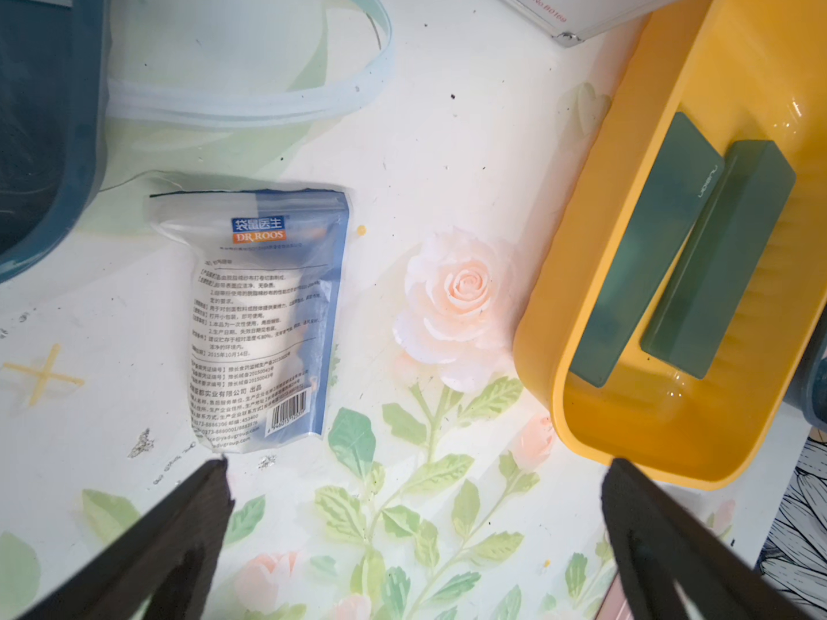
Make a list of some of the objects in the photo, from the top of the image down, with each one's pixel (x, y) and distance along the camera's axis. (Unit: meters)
- dark green block: [685, 170]; 0.296 m
- blue white plastic pouch: [266, 271]; 0.196 m
- dark green block: [688, 327]; 0.334 m

